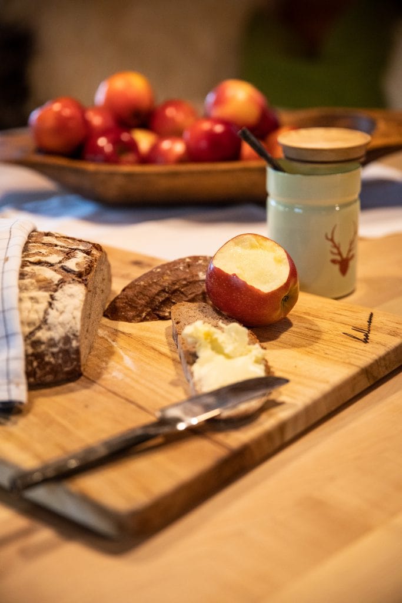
How far does the butter knife lie from the point of view of this shot (mm)? Number only. 670
I'm checking: the red apple @ (252, 280) further than 400 millimeters from the camera? Yes or no? Yes.
What depth does the camera see the knife handle at (mm)? Number only. 651
What is the Euclidean distance between the rustic bread loaf @ (60, 304) and the knife handle @ (89, 456) (mm)? Number only. 162
Please report the distance between the lens and the rustic bread loaf @ (60, 304). [mm] Number only. 774
What's the distance from my viewpoint to the wooden jar lid (mm)? Number only. 913
Which one is closer to the lens, the spot at pixel (280, 294) or the spot at pixel (174, 426), in this image? spot at pixel (174, 426)
